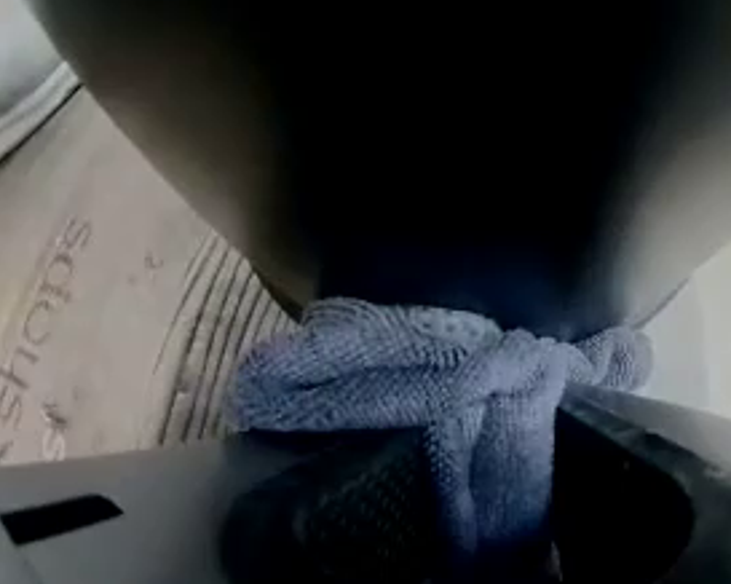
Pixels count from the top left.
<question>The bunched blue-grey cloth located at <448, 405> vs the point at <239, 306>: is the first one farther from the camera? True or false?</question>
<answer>False.</answer>
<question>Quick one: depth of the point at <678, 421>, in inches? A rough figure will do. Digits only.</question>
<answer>3</answer>
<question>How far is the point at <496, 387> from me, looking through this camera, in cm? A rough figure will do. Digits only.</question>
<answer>9</answer>
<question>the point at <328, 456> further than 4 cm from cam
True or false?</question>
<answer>True.</answer>
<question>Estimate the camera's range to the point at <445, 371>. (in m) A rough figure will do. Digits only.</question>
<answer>0.09</answer>
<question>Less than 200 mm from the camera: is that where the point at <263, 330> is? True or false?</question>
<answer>True.</answer>
